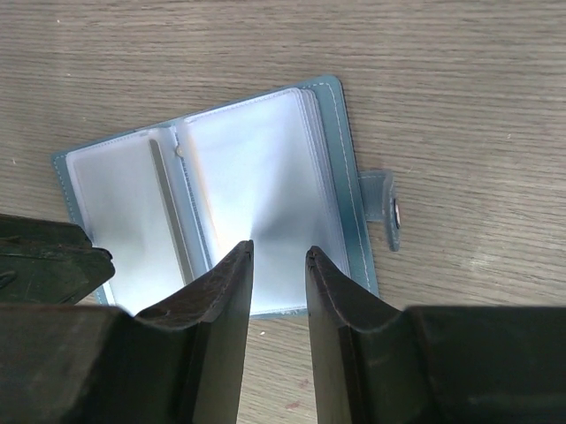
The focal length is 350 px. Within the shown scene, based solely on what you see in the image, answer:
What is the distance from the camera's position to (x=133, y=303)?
0.19 meters

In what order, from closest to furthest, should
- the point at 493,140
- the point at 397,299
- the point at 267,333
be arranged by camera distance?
1. the point at 493,140
2. the point at 397,299
3. the point at 267,333

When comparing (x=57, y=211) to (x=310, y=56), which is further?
(x=57, y=211)

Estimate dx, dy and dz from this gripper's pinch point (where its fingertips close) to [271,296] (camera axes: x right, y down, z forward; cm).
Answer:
(-0.3, 2.2, 1.3)

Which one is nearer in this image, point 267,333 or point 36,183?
point 267,333

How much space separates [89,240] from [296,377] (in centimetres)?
12.9

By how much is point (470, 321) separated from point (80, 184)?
0.638 ft

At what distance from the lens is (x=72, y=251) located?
14.0 cm

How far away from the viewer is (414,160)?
5.50 inches

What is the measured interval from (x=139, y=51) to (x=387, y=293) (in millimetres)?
163

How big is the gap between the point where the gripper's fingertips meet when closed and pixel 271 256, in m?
0.009

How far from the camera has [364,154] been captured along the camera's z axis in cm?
14.5

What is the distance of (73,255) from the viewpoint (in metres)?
0.14

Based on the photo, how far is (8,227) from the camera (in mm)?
153

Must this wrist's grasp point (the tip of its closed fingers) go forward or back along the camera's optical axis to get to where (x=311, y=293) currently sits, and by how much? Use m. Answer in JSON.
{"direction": "back", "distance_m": 0.034}

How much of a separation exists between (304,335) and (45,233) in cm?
13.5

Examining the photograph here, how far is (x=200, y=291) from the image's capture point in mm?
91

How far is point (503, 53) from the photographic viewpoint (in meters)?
0.12

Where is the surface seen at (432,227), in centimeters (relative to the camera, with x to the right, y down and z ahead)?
(6.1, 0.7, 14.3)

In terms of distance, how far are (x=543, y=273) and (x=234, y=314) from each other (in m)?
0.12

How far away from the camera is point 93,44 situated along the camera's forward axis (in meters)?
0.17

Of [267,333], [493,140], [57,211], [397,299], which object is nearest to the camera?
[493,140]

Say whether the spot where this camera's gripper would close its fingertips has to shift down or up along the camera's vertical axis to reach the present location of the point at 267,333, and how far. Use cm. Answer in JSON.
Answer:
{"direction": "down", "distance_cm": 4.4}

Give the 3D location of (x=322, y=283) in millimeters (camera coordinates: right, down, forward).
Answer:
(11, 21, 99)

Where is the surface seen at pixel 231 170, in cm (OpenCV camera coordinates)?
(-2.3, -1.8, 15.3)

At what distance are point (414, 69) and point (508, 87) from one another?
0.111 ft

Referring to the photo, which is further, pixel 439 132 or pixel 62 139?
pixel 62 139
